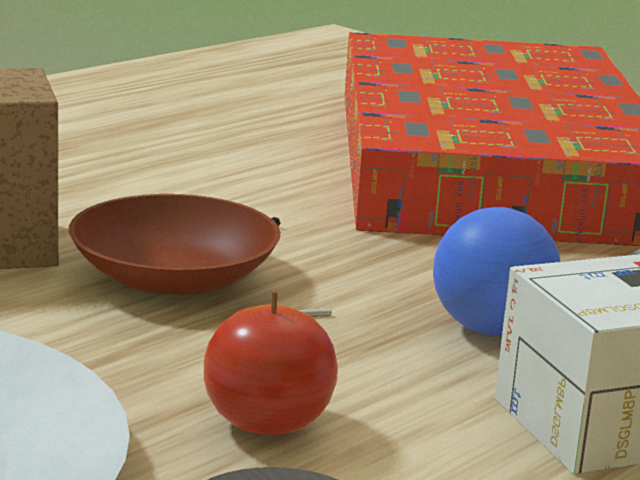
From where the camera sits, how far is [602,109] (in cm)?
100.2

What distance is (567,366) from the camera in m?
0.639

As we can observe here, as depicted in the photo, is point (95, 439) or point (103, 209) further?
point (103, 209)

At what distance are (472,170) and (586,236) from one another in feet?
0.275

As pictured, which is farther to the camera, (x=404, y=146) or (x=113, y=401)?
(x=404, y=146)

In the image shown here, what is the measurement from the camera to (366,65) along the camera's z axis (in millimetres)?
1074

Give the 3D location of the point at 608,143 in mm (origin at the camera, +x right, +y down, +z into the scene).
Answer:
(182, -61, 928)

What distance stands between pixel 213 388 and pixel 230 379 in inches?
0.51

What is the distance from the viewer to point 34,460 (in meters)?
0.610

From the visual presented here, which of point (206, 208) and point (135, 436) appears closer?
point (135, 436)

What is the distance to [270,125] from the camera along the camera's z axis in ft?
3.618

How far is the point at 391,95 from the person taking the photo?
1002 millimetres

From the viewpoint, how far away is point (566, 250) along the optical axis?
2.942 ft

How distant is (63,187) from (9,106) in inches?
6.62

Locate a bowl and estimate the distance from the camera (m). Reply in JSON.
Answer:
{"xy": [174, 241], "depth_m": 0.854}

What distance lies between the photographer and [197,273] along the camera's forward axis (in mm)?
764

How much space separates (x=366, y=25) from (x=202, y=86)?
11.280ft

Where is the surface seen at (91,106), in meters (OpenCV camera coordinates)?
(-0.174, -0.102, 1.120)
